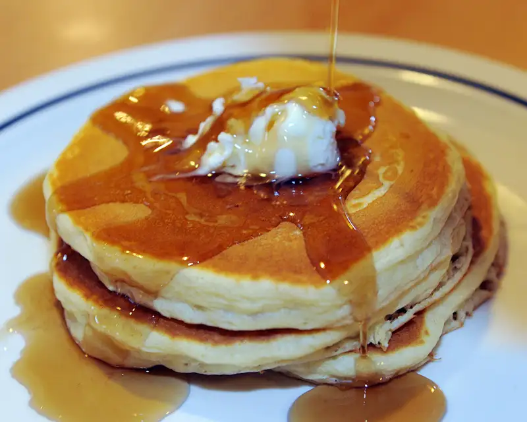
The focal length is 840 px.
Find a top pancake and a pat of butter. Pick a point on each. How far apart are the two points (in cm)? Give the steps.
Top pancake: pixel (225, 227), depth ~ 24.8 cm
Pat of butter: pixel (271, 140), depth ~ 26.0 cm
Offset across the image ~ 3.0 cm
Depth offset = 26.0 - 24.8 = 1.2 cm
Straight-line distance = sqrt(offset across the image**2 + depth offset**2) = sqrt(3.0**2 + 1.2**2) = 3.2 cm
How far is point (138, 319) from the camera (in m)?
0.247
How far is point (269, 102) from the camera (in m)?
0.266
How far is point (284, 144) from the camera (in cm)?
25.9
